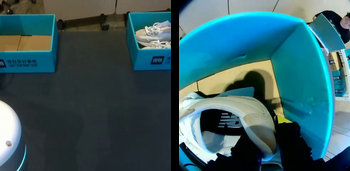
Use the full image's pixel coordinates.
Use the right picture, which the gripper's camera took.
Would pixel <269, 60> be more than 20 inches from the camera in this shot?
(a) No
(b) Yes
a
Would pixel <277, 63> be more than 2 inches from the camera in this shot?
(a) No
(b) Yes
b
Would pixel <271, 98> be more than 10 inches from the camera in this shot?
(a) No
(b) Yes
a
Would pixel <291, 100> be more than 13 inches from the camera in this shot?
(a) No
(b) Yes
a
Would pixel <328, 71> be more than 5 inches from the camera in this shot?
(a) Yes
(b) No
b
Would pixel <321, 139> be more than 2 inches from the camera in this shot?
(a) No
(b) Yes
b
